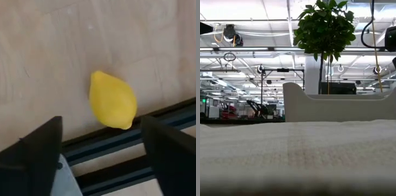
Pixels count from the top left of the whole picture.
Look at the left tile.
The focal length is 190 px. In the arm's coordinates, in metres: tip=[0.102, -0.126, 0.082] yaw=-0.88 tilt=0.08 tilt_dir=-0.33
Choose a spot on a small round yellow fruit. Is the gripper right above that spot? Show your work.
Small round yellow fruit: pixel (113, 99)
Going straight down, the gripper lands at: (89, 86)
Error right in the picture ≈ 0.020 m
Error up in the picture ≈ -0.007 m
Picture right, in the arm's axes = (cos(yaw), sin(yaw)) = (cos(-0.88), sin(-0.88)) = (0.637, -0.771)
Picture up, in the arm's axes = (-sin(yaw), cos(yaw)) = (0.771, 0.637)
Move = error right × picture right + error up × picture up = 0.020 × (0.637, -0.771) + (-0.007) × (0.771, 0.637) = (0.007, -0.020) m
Target = tip + move = (0.102, -0.126) + (0.007, -0.020) = (0.109, -0.146) m
Length of the move = √(0.007² + (-0.020)²) = 0.021 m
Lined up (within 0.02 m)? 0.021 ≥ 0.02, so no
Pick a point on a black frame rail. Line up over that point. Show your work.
Black frame rail: pixel (176, 122)
Going straight down, the gripper lands at: (89, 86)
Error right in the picture ≈ 0.094 m
Error up in the picture ≈ -0.042 m
Picture right, in the arm's axes = (cos(yaw), sin(yaw)) = (cos(-0.88), sin(-0.88)) = (0.637, -0.771)
Picture up, in the arm's axes = (-sin(yaw), cos(yaw)) = (0.771, 0.637)
Move = error right × picture right + error up × picture up = 0.094 × (0.637, -0.771) + (-0.042) × (0.771, 0.637) = (0.027, -0.099) m
Target = tip + move = (0.102, -0.126) + (0.027, -0.099) = (0.129, -0.225) m
Length of the move = √(0.027² + (-0.099)²) = 0.103 m
Already lined up (within 0.02 m)? 0.103 ≥ 0.02, so no
